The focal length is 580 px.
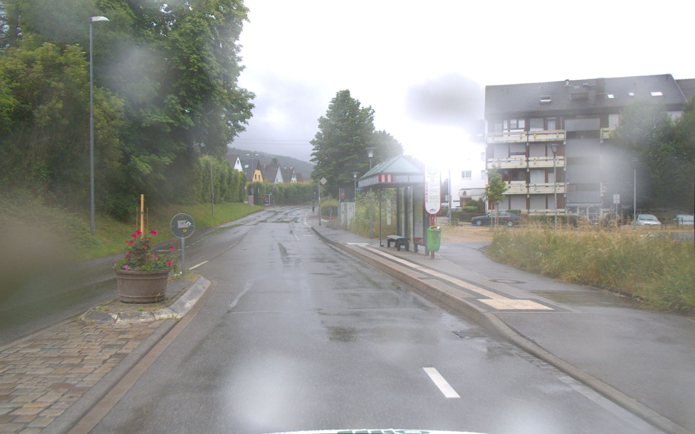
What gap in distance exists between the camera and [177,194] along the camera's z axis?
130 feet

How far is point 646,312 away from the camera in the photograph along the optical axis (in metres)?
8.64

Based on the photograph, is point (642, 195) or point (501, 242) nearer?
point (501, 242)

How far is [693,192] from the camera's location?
175 ft

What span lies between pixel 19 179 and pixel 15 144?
1.20 meters

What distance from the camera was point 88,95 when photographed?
22.9 meters

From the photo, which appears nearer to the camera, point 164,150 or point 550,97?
point 164,150

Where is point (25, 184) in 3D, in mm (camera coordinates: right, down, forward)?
(-11943, -1017, 21267)

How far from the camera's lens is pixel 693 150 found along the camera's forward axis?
53.1 metres

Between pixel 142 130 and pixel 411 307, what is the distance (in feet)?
83.1

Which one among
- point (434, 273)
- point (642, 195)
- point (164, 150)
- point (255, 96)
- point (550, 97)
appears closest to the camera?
point (434, 273)

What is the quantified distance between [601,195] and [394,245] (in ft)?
153

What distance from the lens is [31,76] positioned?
2120cm

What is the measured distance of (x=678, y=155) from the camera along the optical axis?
54084 mm

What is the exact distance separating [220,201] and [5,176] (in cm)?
5053

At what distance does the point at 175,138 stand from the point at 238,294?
23.6 meters

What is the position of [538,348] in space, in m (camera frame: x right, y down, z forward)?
(2.10, 1.45, 6.60)

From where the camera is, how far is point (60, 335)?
23.1ft

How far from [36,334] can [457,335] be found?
17.3 ft

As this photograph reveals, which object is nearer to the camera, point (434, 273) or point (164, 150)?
point (434, 273)

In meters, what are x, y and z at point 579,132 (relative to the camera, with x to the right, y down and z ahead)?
(24.56, -8.36, 63.48)

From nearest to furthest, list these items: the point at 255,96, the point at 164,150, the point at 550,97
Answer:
1. the point at 164,150
2. the point at 255,96
3. the point at 550,97

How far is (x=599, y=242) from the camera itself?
13342mm
